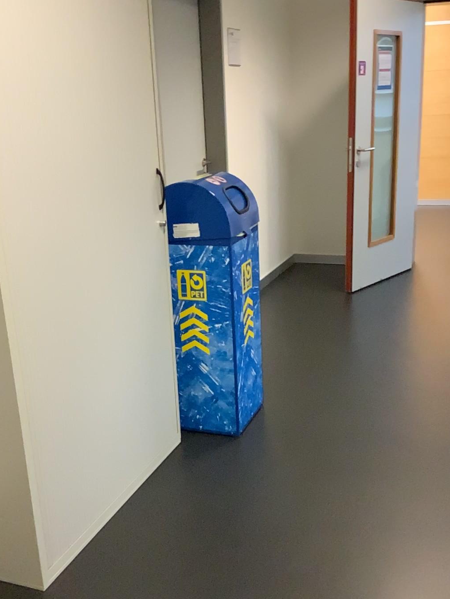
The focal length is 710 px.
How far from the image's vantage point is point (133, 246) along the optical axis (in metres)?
2.52

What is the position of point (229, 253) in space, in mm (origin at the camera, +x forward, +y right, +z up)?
(2964, 20, 194)

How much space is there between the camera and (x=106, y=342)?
7.84 ft

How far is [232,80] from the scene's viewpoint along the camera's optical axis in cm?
460

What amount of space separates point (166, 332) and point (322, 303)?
2.25 metres

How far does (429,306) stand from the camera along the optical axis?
4.74m

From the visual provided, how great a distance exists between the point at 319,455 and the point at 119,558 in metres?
0.97

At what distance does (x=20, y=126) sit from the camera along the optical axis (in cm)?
188

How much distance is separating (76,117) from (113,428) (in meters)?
1.05

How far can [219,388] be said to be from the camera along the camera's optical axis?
304 centimetres

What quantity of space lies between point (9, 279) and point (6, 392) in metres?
0.32

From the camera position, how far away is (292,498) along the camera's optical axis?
100 inches

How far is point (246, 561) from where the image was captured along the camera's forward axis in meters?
2.20

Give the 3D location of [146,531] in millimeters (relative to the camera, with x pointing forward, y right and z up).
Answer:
(2371, -266, -790)

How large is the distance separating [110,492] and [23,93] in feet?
4.45

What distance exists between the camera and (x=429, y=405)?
3245mm

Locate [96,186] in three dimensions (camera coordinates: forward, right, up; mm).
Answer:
(2258, -405, 356)

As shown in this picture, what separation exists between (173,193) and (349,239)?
2.50m
